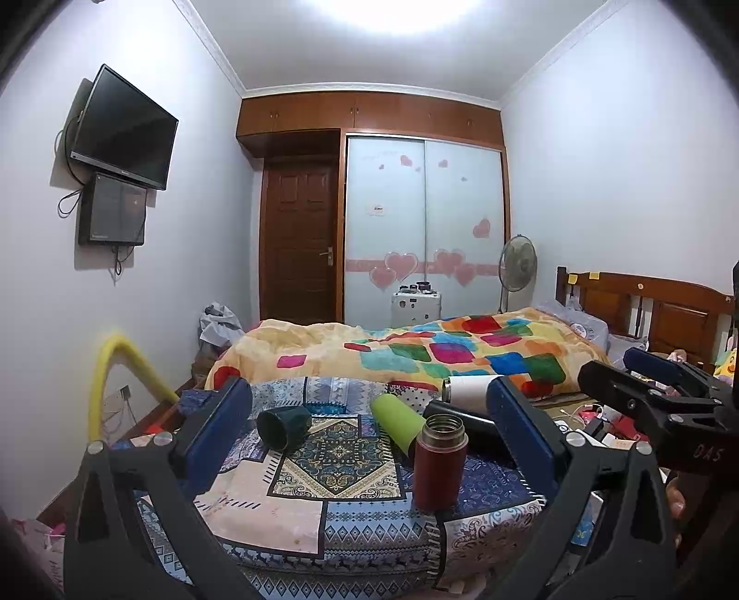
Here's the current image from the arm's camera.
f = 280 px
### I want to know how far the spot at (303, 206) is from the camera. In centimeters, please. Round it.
285 centimeters

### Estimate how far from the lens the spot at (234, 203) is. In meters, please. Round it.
2.31 meters

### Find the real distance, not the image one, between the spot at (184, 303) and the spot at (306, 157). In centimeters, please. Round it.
207 centimeters

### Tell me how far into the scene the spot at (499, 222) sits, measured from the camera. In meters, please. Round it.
2.35 meters

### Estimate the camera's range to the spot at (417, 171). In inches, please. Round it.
90 inches

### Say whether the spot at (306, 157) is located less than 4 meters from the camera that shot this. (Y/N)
Y

